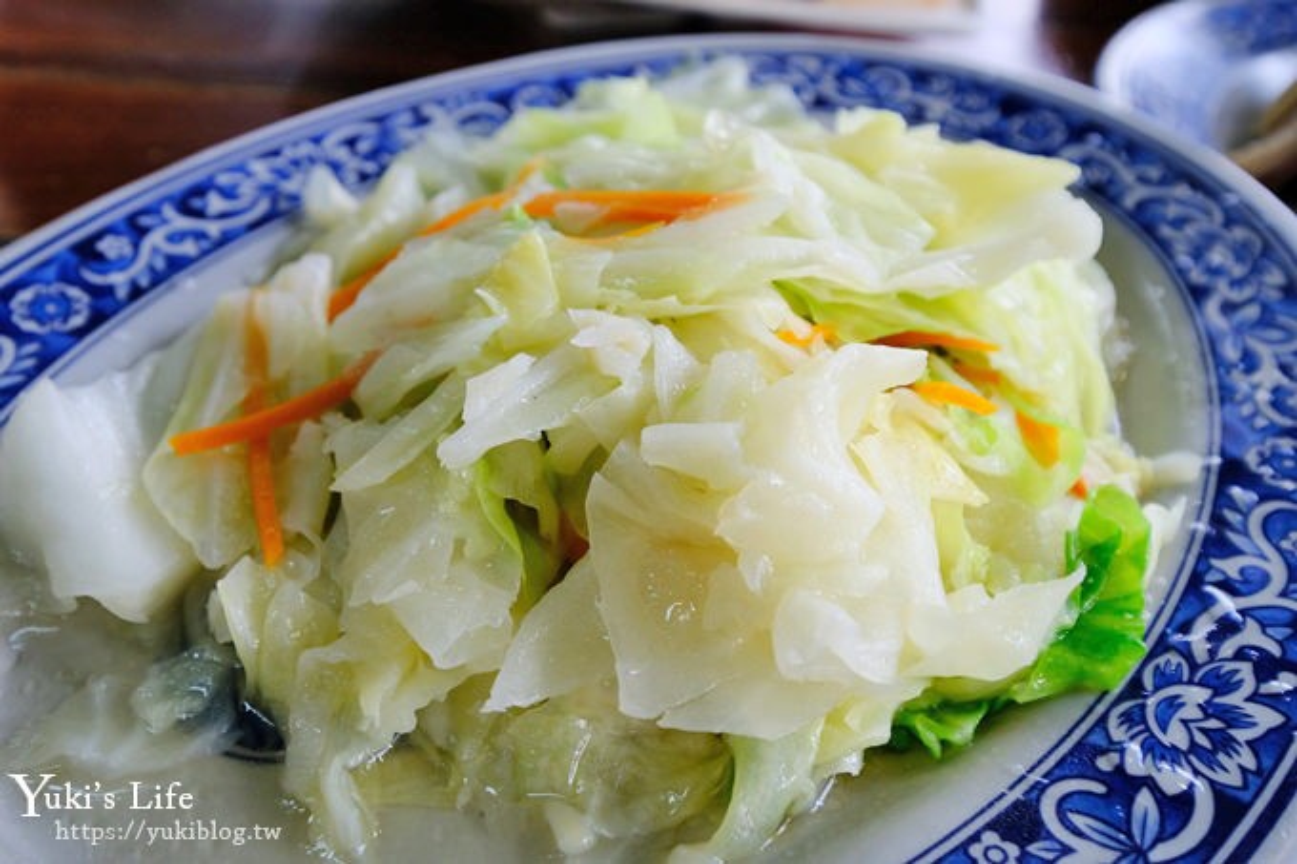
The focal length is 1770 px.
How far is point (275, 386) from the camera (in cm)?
33.0
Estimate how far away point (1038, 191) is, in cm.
32.3
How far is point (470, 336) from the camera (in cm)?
30.0
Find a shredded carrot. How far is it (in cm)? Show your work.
Pixel: (260, 443)
Edges: (250, 294), (269, 565)
Size in the image = √((269 − 250)² + (565 − 294)²) = 272 px
Real size ≈ 4.8 cm
Distance from the camera = focal length × real size / size in the image = 1770 × 4.8 / 272 = 31.2 cm
